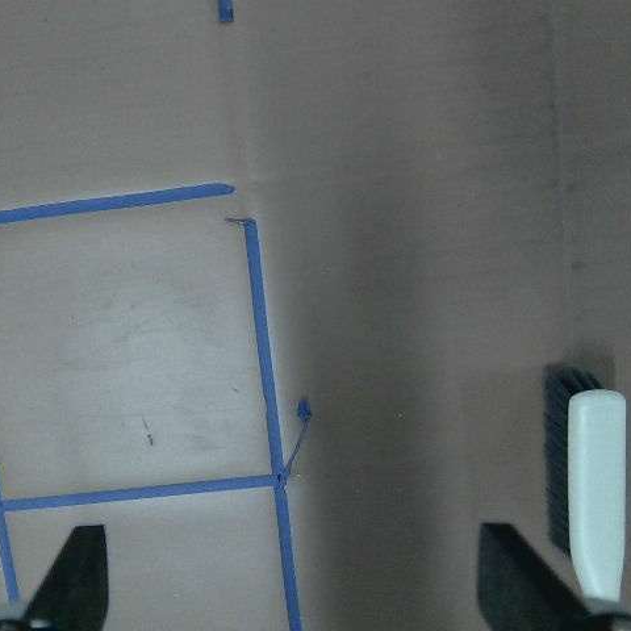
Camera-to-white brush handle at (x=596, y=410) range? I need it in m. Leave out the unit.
0.427
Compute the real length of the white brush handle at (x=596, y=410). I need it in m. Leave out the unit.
0.156
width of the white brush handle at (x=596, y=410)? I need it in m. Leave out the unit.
0.038
